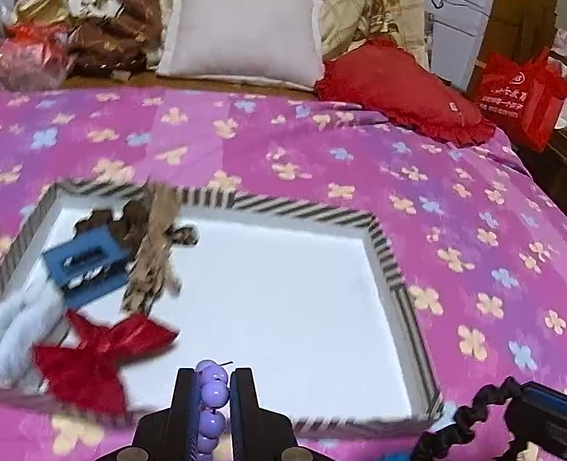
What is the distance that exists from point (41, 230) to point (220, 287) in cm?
17.4

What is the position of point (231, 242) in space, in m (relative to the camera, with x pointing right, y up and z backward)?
(-0.049, -0.011, -0.376)

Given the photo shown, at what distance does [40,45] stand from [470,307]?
935 mm

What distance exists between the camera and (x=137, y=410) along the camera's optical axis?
0.19 m

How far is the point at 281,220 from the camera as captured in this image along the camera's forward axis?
1.315 ft

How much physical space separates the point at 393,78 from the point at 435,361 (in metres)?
0.71

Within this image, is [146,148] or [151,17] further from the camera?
[151,17]

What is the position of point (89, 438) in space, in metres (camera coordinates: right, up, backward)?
(-0.119, -0.130, -0.202)

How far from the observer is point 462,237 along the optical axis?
1.612ft

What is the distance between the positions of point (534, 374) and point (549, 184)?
3.496 ft

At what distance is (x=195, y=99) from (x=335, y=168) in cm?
28.0

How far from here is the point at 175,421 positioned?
3.43 inches

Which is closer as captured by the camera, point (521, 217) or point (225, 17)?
point (521, 217)

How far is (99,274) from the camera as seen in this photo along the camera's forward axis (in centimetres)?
28.7

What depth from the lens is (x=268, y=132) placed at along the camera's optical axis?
1.848ft

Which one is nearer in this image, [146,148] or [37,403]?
[37,403]

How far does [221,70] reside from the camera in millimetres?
874

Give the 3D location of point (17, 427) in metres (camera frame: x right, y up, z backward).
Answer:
(-0.169, -0.125, -0.190)

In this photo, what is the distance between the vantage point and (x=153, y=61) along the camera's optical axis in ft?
2.77

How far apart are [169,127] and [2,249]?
31.8cm

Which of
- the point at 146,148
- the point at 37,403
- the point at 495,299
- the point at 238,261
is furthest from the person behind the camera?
the point at 146,148

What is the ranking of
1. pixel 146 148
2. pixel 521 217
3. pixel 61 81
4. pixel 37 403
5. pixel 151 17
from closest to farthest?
pixel 37 403, pixel 146 148, pixel 521 217, pixel 61 81, pixel 151 17

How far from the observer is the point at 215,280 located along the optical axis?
1.092 feet
